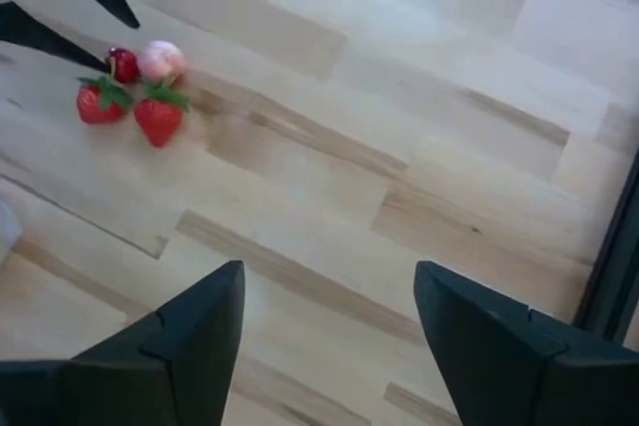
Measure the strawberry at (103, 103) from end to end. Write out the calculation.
Physical span ≈ 3.2 cm
Edge pixels: (101, 77), (106, 122)
Span in the image = √((106 - 101)² + (122 - 77)²) = 45 px
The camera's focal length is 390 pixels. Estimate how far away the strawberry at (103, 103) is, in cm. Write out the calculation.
Depth = focal length · physical span / span in the image = 390 · 3.2 / 45 = 27.7 cm
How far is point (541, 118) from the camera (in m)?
0.28
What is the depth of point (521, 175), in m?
0.28
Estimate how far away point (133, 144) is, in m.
0.29
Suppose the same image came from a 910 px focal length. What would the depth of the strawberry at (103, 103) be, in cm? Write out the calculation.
Depth = focal length · physical span / span in the image = 910 · 3.2 / 45 = 64.7 cm
